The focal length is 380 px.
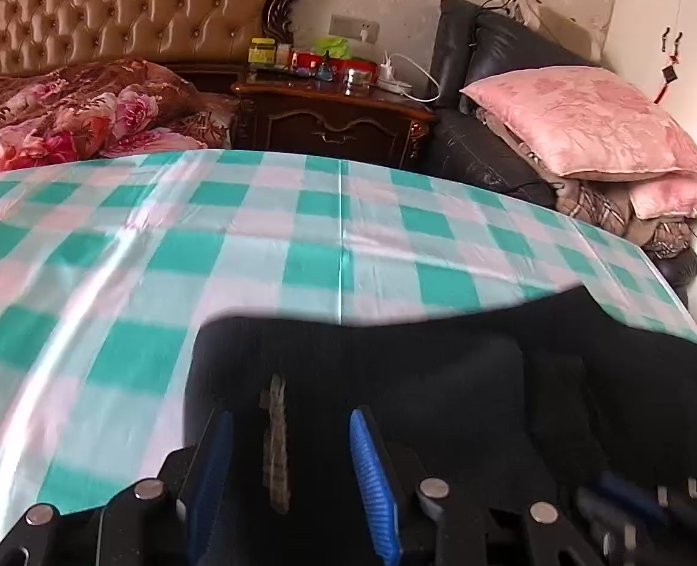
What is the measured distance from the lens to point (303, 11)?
1.114 metres

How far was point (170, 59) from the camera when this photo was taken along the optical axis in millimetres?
1076

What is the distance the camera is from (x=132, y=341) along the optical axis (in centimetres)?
21.9

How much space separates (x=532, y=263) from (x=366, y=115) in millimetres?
766

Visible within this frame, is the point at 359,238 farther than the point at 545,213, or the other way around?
the point at 545,213

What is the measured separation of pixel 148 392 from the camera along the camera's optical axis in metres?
0.194

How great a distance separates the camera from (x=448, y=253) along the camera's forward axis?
1.215ft

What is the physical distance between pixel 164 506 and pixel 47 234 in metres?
0.370

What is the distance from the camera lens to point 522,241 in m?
0.437

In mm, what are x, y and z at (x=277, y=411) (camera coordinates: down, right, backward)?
(59, -32, -164)

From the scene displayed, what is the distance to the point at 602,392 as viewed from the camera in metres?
0.234

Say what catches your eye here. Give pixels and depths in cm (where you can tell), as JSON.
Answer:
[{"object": "tufted headboard", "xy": [99, 17]}, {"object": "pants", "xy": [416, 413], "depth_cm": 18.0}, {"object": "dark wooden nightstand", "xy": [336, 115], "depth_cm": 98.4}]

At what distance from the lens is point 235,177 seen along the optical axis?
42.0 cm

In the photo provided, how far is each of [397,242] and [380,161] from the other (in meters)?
0.785

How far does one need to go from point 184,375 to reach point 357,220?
23.9 cm

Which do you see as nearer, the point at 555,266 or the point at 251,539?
the point at 251,539

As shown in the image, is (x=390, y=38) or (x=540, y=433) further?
(x=390, y=38)

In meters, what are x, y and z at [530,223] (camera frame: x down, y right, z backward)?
(-0.090, 0.262, -0.489)
